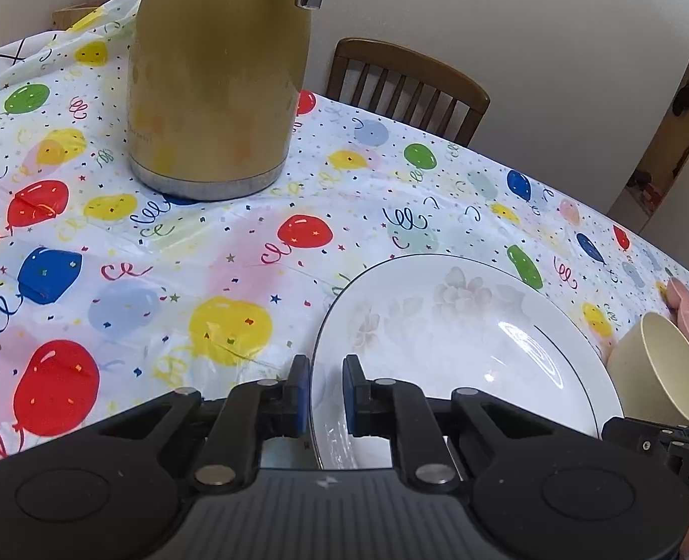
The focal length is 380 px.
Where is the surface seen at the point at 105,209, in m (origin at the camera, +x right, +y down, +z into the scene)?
(-0.163, -0.048, 0.216)

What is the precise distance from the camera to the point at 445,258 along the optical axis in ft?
0.760

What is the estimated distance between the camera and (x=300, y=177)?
318mm

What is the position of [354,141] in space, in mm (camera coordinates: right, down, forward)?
(12, -152, 393)

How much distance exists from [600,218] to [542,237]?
0.664ft

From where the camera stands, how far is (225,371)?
158mm

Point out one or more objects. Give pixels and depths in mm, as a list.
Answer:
- white plate [471,342]: 216 mm

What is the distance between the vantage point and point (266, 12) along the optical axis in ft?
0.597

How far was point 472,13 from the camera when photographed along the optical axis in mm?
821

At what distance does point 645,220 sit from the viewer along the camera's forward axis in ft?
6.852

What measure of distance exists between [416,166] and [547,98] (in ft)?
3.023

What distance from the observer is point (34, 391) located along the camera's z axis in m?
0.122

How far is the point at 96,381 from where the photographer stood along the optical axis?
0.450 feet

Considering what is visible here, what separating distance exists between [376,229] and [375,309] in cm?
10.6

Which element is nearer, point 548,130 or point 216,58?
point 216,58

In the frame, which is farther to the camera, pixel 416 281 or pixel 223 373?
pixel 416 281

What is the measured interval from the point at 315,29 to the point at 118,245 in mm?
988

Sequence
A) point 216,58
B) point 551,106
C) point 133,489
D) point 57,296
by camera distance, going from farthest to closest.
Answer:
point 551,106 > point 216,58 > point 57,296 > point 133,489
